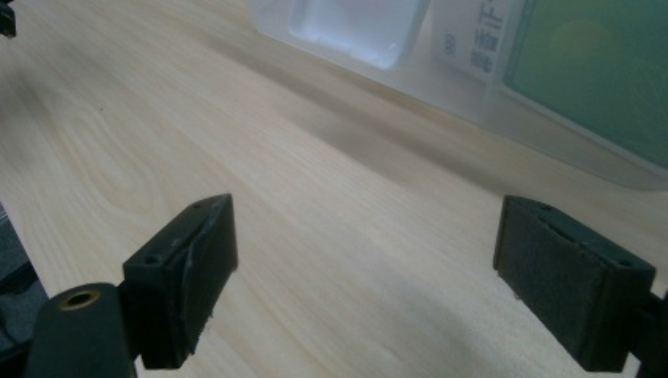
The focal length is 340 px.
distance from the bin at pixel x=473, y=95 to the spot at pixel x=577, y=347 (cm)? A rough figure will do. 16 centimetres
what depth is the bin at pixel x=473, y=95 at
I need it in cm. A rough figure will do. 20 centimetres
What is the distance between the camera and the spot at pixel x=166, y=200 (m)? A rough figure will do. 0.20 metres
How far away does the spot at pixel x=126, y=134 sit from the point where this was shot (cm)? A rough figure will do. 24 centimetres
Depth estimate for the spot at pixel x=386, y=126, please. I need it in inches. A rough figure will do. 8 inches
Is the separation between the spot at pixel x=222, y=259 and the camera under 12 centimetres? yes
